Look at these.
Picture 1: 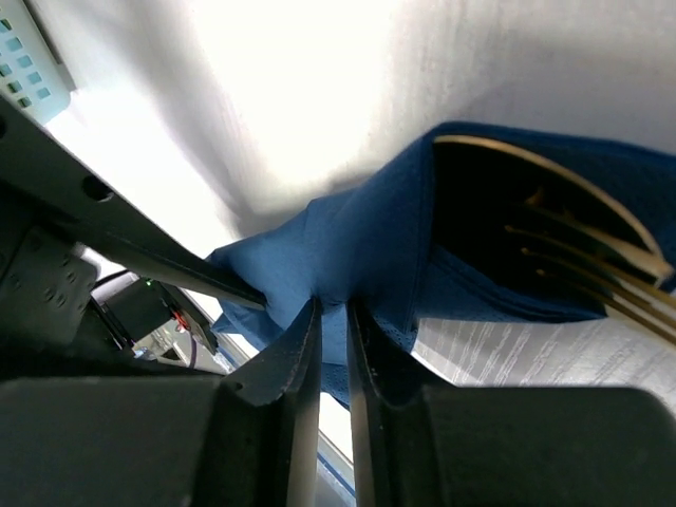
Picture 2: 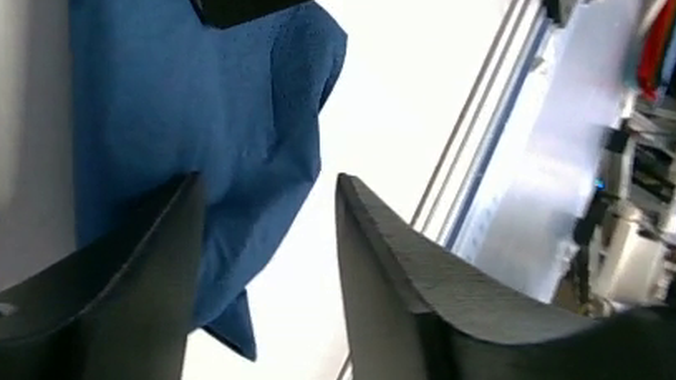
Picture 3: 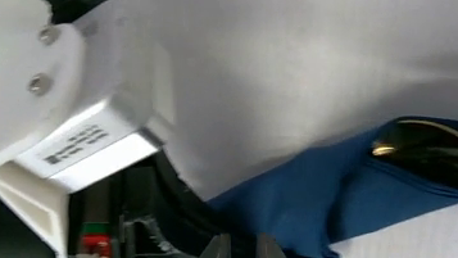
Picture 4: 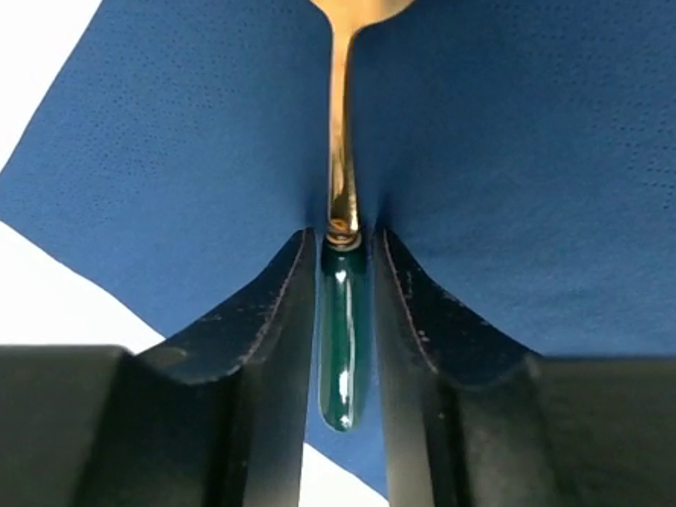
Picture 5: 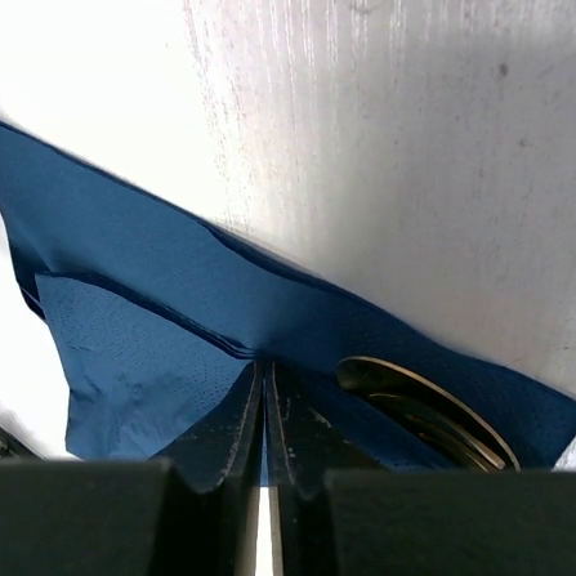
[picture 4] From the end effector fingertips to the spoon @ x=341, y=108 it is four centimetres.
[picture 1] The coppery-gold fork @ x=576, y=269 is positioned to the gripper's right.
